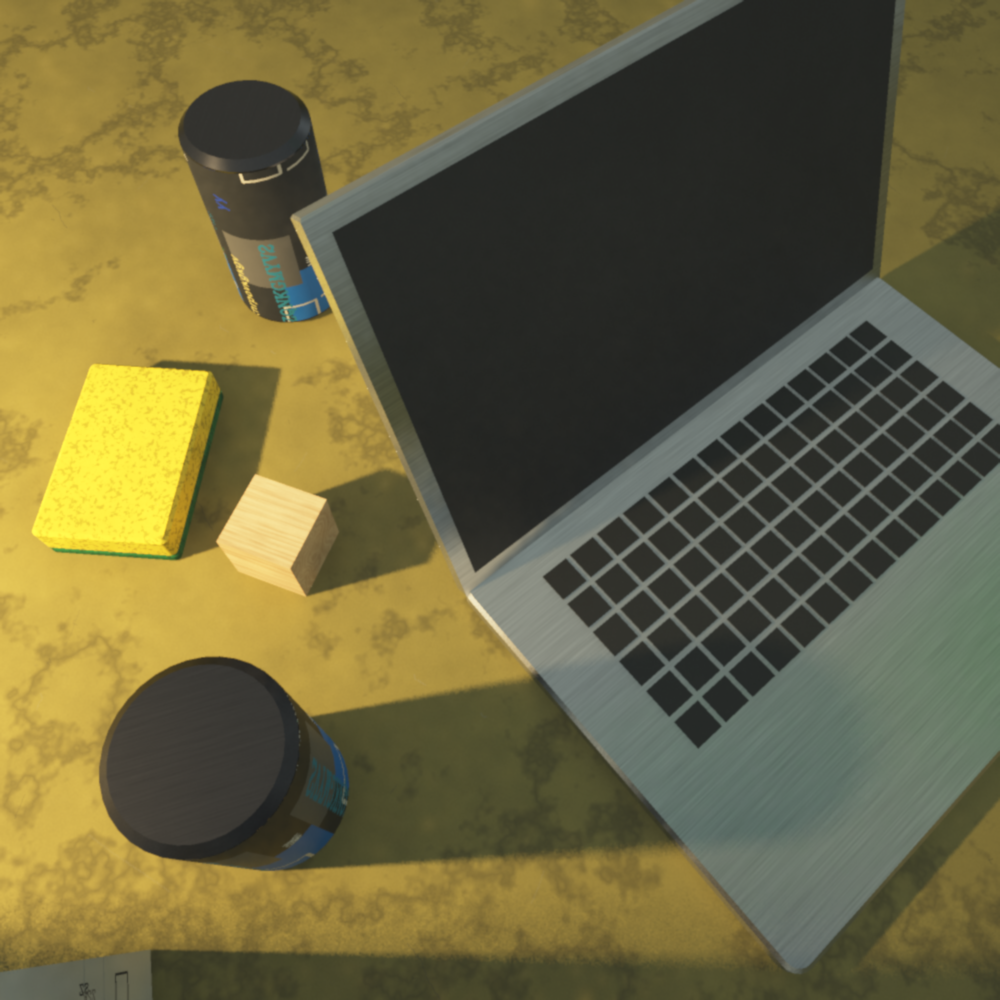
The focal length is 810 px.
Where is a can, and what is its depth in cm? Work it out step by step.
Position in the image: (221, 769)
Edge pixels: (213, 864), (239, 660)
Span in the image = √((239 − 213)² + (864 − 660)²) = 206 px
Physical span ≈ 6.6 cm
Distance = focal length × physical span / span in the image = 810 × 6.6 / 206 = 26.0 cm
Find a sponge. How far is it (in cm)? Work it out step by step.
Position in the image: (131, 463)
Edge pixels: (104, 555), (153, 367)
Span in the image = √((153 − 104)² + (555 − 367)²) = 194 px
Physical span ≈ 10.8 cm
Distance = focal length × physical span / span in the image = 810 × 10.8 / 194 = 45.1 cm
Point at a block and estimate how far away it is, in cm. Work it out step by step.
Position in the image: (279, 535)
Edge pixels: (234, 511), (325, 556)
Span in the image = √((325 − 234)² + (556 − 511)²) = 102 px
Physical span ≈ 5.1 cm
Distance = focal length × physical span / span in the image = 810 × 5.1 / 102 = 40.5 cm
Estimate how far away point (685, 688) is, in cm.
38.9
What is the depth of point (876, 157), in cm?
44.8
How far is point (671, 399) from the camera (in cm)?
43.7
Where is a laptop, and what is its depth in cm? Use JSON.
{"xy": [701, 439], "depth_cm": 45.3}
